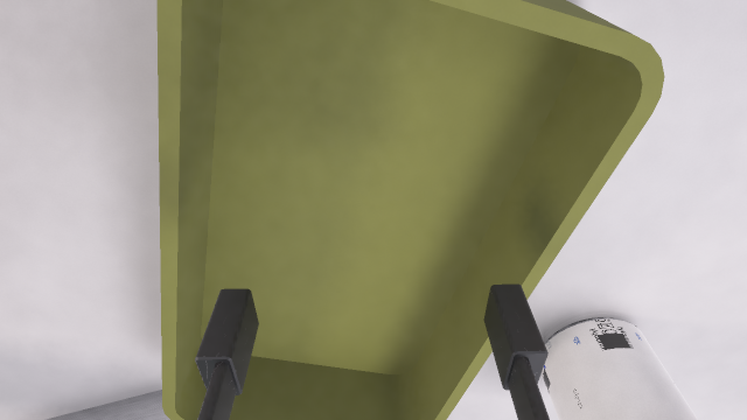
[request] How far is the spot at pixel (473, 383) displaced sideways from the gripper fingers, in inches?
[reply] right 3.1in
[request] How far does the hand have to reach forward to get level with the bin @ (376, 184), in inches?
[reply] 3.7in
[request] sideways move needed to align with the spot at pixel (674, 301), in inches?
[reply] right 8.0in
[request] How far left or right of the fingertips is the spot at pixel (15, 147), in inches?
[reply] left 6.8in
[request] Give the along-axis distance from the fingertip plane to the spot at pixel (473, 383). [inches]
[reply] 3.9in
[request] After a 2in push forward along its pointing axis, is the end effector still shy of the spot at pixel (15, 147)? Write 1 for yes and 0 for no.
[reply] 1
